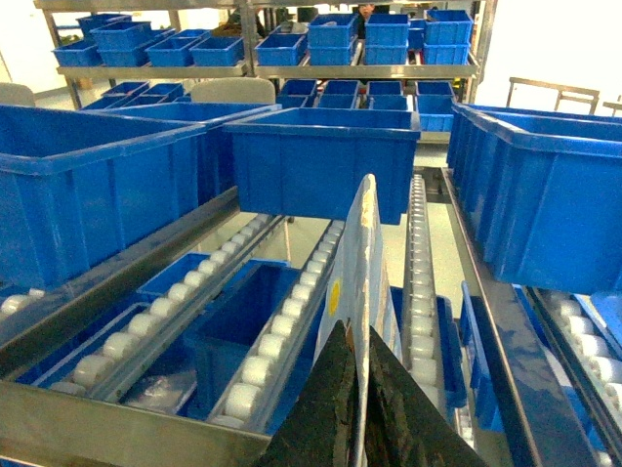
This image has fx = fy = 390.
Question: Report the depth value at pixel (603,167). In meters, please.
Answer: About 0.396 meters

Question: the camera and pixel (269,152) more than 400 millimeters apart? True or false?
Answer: True

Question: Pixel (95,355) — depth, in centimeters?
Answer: About 39.6 centimeters

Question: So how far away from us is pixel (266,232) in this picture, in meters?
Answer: About 0.737 meters

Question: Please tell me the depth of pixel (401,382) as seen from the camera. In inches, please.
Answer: About 2.9 inches

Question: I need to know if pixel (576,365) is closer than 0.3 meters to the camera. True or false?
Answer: False

